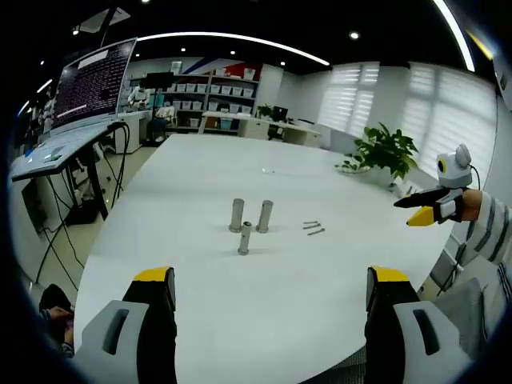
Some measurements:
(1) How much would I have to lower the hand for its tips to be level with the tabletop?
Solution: roughly 11.2cm
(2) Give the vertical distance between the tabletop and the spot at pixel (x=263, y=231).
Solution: roughly 0.0cm
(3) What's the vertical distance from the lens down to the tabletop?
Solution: roughly 22.2cm
